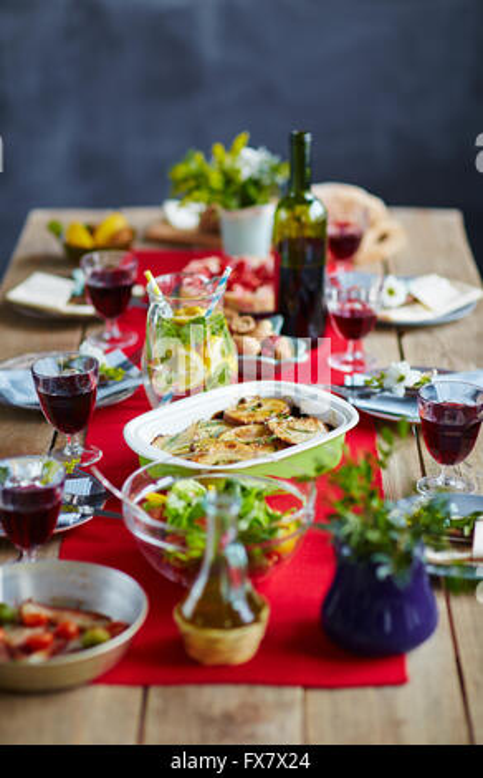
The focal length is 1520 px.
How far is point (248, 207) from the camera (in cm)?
285.3
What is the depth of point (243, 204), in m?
2.866
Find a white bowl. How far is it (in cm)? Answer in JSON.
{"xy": [230, 396], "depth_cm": 208.3}
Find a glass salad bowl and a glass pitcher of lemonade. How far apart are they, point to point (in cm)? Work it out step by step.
Glass salad bowl: at (186, 518), depth ≈ 172.6 cm
Glass pitcher of lemonade: at (187, 340), depth ≈ 212.9 cm
Gap in the image plane ≈ 21.6 cm
Depth gap = 212.9 − 172.6 = 40.3 cm
Distance = √(gap in the image plane² + depth gap²) = √(21.6² + 40.3²) = 45.7 cm
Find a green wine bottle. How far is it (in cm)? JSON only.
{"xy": [301, 247], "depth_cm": 244.3}
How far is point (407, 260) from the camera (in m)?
2.980
